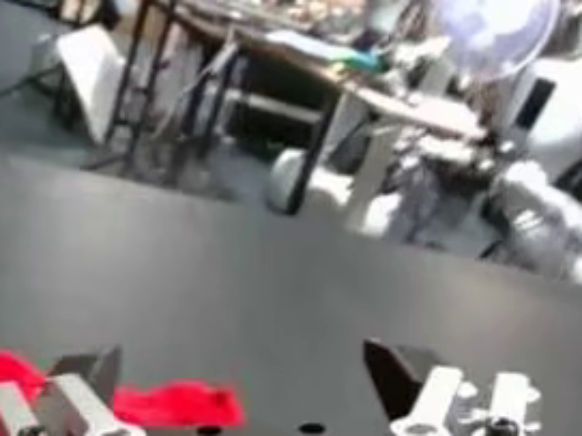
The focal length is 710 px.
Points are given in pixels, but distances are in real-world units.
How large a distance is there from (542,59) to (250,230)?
1.680 meters

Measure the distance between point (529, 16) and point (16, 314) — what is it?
1593 mm

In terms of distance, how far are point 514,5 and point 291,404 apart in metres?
1.515

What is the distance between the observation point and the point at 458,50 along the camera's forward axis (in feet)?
5.645

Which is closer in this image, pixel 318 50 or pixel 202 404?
pixel 202 404

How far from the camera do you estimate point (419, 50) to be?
2.657 meters

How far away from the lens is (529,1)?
67.04 inches

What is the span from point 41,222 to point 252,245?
180 mm

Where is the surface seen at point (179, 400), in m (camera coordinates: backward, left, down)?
(-0.335, 0.054, 0.087)

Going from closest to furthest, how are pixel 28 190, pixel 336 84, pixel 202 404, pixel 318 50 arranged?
pixel 202 404 < pixel 28 190 < pixel 336 84 < pixel 318 50

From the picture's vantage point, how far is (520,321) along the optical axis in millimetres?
664

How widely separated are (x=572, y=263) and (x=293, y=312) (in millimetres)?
1538

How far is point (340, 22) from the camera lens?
314.5 cm

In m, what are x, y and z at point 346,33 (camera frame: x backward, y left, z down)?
(-3.141, -0.240, -0.819)

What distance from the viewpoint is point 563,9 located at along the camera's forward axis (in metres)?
2.007

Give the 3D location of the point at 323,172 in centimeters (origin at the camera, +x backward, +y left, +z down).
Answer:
(-299.6, -12.7, -19.1)

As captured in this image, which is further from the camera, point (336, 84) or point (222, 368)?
point (336, 84)

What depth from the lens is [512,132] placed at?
2069 millimetres

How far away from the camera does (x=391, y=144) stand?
1857 mm

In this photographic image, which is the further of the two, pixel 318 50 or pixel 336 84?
pixel 318 50

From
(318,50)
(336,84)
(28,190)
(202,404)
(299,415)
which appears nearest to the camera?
(202,404)

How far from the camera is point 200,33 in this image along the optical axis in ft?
7.371

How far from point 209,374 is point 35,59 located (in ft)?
12.211
